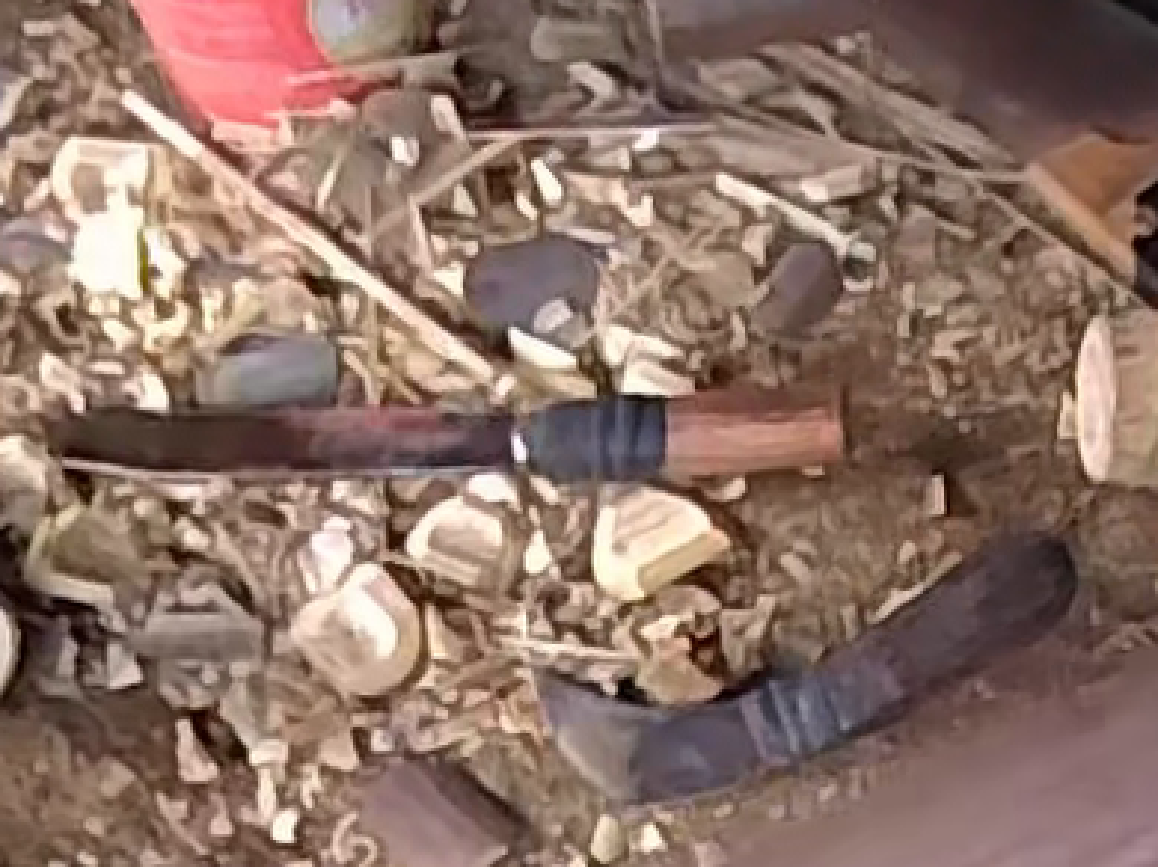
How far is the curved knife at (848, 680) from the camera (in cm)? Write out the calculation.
Edges: (563, 757), (1076, 596)
Physical span across the view ≈ 21.7 cm
Span in the image = sqrt((1076 - 563)^2 + (757 - 596)^2) = 538 px
Focal length ≈ 1880 px
Distance from the camera = focal length * physical span / span in the image = 1880 * 21.7 / 538 = 75.8 cm
